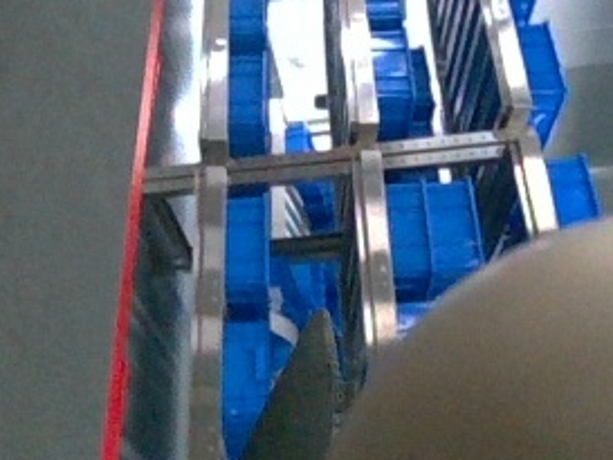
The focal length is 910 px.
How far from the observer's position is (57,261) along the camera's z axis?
46.1 centimetres

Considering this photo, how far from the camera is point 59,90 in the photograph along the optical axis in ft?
1.605

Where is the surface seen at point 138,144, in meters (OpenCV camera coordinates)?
(-0.116, -0.060, 0.626)

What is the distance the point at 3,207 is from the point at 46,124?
0.252 feet

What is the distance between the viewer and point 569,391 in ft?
0.247

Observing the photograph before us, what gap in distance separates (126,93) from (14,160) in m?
0.203

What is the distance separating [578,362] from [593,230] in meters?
0.018

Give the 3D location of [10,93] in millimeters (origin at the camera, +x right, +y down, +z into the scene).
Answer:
(-140, -65, 425)

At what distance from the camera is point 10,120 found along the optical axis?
42.2cm

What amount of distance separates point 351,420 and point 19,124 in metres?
0.372

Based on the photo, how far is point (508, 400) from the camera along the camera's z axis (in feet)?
0.254

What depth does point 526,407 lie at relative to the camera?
0.076 metres

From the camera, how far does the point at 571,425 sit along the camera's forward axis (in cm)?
7.4

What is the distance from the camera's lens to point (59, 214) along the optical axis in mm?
471

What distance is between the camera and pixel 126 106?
61.2 centimetres

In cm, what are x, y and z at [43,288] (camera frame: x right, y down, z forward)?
(-12.6, 2.7, 44.1)
